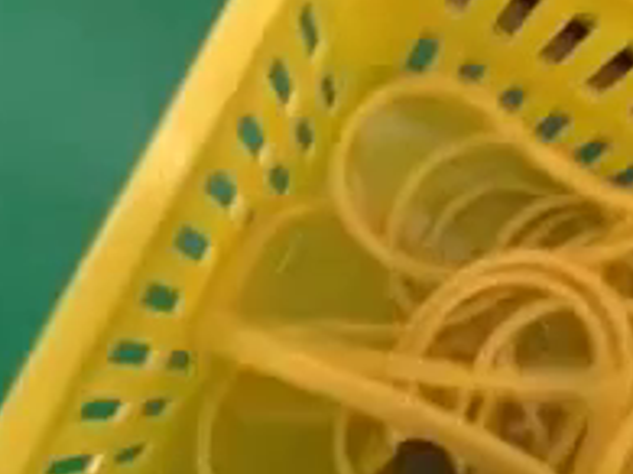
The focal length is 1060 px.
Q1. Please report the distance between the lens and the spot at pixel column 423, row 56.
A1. 15.3 centimeters

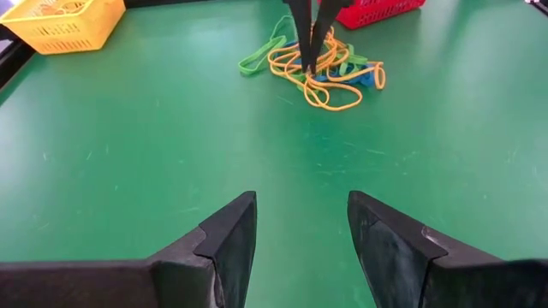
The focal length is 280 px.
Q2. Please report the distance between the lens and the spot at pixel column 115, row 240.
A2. 21.6 centimeters

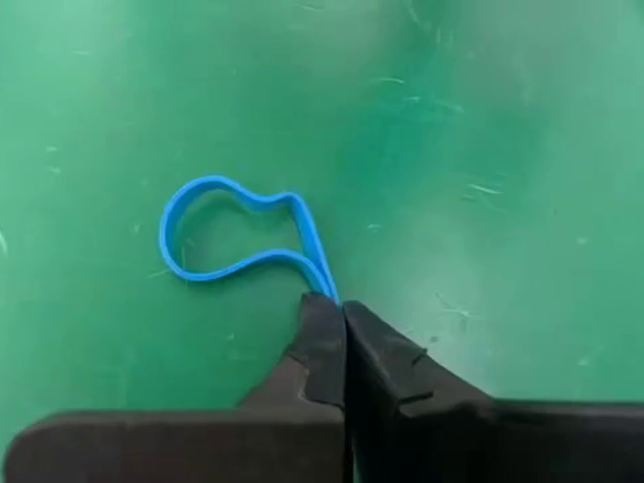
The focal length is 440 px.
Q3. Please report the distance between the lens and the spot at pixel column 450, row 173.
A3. 11.8 centimeters

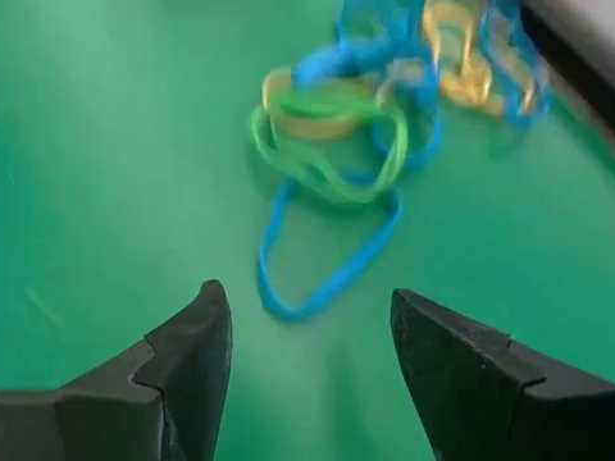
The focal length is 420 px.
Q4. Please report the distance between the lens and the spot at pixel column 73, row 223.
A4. 15.7 centimeters

